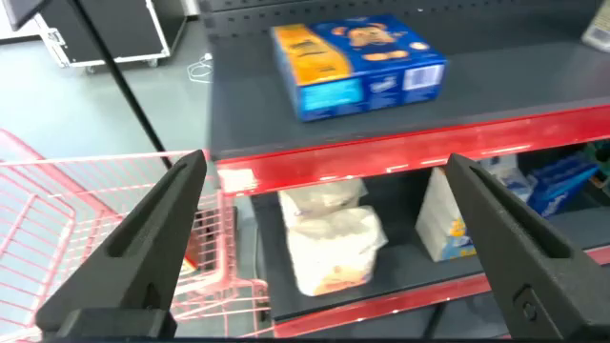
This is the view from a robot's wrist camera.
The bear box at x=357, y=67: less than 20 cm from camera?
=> no
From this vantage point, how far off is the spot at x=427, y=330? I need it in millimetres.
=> around 888 mm
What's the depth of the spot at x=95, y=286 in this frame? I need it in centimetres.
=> around 7.0 cm
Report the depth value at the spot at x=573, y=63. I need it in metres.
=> around 0.387 m
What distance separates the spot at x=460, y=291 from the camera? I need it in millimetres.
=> around 628 mm
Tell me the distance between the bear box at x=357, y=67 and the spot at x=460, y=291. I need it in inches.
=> around 21.5 in
